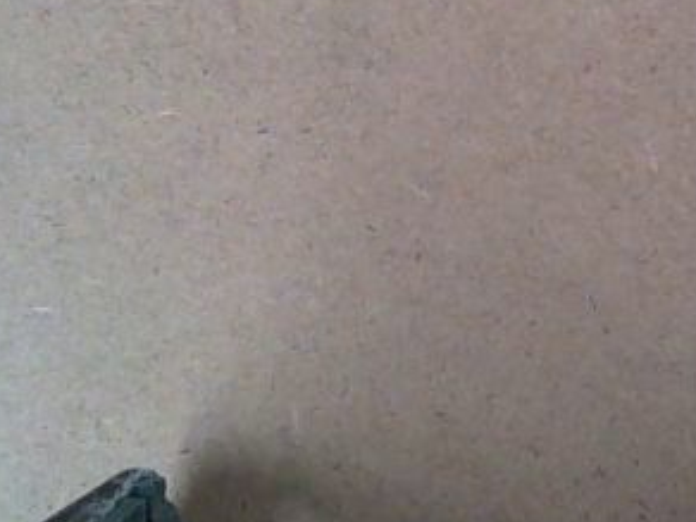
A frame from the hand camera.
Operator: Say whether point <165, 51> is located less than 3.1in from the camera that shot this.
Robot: No.
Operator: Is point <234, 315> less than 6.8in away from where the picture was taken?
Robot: Yes.
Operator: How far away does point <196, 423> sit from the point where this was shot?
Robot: Roughly 4.9in.
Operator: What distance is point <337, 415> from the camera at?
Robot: Roughly 4.8in.
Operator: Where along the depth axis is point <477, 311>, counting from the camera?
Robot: Roughly 4.7in.
